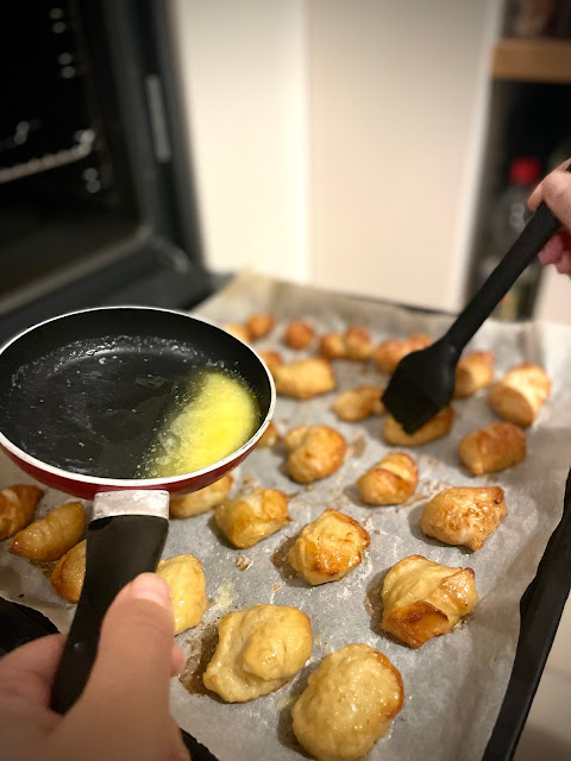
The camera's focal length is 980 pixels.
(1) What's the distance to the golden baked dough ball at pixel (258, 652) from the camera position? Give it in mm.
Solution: 451 millimeters
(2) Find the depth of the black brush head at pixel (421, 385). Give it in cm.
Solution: 57.4 centimeters
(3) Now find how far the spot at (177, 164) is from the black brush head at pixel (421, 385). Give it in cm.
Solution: 28.6 centimeters
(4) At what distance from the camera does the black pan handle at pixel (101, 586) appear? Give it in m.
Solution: 0.405 meters
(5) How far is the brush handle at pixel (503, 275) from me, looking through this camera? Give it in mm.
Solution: 534 millimeters
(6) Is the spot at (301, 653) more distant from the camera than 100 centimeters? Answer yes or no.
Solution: No
